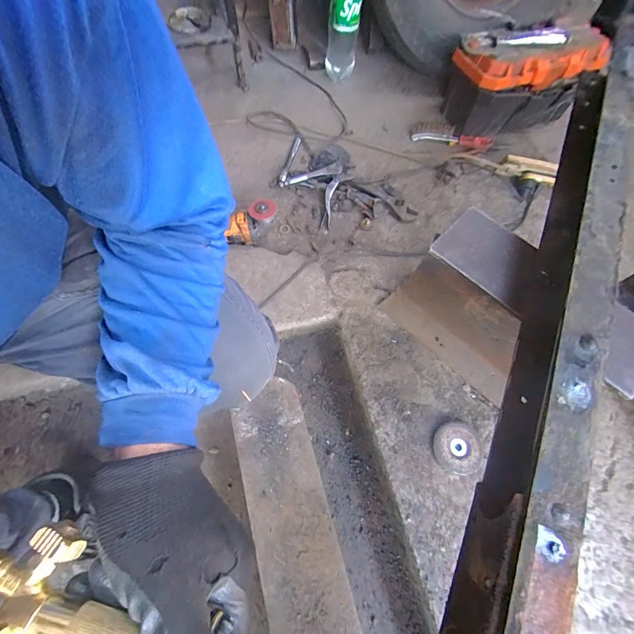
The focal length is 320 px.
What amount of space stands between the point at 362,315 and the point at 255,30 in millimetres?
1039

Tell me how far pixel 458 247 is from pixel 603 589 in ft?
2.018

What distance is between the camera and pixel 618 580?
53.9 cm

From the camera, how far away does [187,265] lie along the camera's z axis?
276mm

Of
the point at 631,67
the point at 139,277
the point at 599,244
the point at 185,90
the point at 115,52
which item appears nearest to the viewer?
the point at 115,52

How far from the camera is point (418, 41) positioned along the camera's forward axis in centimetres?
91.6

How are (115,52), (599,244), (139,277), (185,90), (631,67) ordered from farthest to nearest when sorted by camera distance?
(631,67), (599,244), (139,277), (185,90), (115,52)

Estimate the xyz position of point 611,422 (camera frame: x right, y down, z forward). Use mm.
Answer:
(594, 212, 651)

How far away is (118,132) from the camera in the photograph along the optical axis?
0.201m

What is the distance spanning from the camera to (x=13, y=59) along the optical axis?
0.150m

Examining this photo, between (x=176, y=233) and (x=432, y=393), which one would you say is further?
(x=432, y=393)

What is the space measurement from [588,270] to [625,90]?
13.87 inches

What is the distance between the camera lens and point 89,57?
0.168 metres

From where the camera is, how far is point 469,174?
933mm

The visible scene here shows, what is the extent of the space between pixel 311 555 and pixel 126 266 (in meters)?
0.498

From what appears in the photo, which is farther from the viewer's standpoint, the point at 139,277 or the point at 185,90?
the point at 139,277

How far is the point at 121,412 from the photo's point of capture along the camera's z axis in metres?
0.228

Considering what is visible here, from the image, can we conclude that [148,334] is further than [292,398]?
No

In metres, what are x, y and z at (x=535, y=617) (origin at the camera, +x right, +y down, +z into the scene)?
(0.177, 0.242, 0.260)

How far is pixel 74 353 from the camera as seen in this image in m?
0.349

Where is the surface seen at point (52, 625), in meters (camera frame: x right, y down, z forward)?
(-0.141, 0.164, 0.172)

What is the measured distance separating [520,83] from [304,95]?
2.031 ft

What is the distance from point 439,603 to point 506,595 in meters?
0.338
